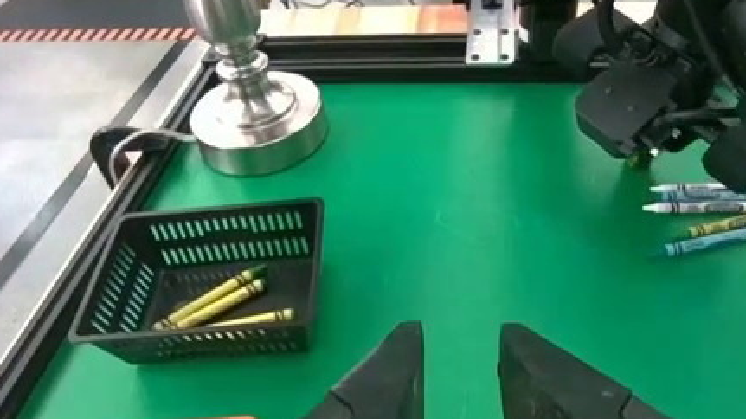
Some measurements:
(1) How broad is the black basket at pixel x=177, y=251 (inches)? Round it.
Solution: ~6 inches
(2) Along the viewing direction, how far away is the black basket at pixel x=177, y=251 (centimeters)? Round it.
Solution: ~44 centimeters
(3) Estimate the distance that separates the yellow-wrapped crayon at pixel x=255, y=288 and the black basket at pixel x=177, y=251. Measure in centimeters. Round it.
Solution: ~7 centimeters
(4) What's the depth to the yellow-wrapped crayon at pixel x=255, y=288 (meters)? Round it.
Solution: ~0.42 meters
